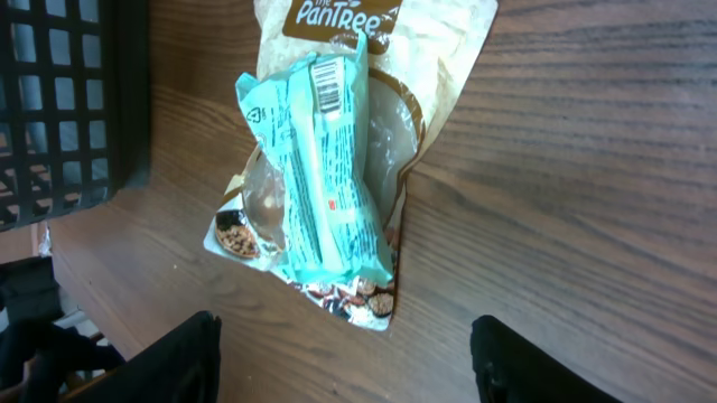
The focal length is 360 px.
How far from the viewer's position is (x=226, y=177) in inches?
12.59

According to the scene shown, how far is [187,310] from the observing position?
0.408m

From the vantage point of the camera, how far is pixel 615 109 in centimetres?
15.4

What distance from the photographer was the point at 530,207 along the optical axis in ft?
0.591

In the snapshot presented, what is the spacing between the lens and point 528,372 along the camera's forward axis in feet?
0.217

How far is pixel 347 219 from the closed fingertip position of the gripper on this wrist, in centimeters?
8.7

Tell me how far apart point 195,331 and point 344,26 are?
0.166 meters

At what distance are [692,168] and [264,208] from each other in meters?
0.224

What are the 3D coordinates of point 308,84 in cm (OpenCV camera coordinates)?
(-2.3, -5.7, 18.0)

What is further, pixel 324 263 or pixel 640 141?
pixel 324 263

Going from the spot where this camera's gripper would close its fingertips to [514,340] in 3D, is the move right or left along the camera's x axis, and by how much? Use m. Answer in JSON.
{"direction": "right", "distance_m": 0.034}

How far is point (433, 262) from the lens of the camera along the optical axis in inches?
8.55

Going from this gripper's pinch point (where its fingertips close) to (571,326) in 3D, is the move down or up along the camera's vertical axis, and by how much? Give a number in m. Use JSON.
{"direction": "down", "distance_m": 0.028}

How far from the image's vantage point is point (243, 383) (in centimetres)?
36.6

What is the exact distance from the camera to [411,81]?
188 mm

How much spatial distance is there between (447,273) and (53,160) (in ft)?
1.113

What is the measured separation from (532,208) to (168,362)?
6.62 inches

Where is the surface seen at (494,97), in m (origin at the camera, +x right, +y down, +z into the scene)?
(0.070, -0.051, 0.181)

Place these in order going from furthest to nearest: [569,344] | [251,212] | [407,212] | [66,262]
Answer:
[66,262]
[251,212]
[407,212]
[569,344]

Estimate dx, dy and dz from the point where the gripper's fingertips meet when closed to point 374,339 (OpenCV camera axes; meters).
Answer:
(0.014, 0.063, 0.159)

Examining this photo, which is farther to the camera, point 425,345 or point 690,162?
point 425,345

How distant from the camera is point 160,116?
36.5 cm

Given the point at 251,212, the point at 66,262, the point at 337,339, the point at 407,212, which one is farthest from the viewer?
the point at 66,262

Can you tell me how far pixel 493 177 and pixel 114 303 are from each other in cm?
57.5

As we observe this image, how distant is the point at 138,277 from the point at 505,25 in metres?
0.499

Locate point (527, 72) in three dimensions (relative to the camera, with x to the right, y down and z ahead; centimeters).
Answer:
(8.1, -6.0, 17.0)

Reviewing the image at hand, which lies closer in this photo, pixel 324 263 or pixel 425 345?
pixel 324 263
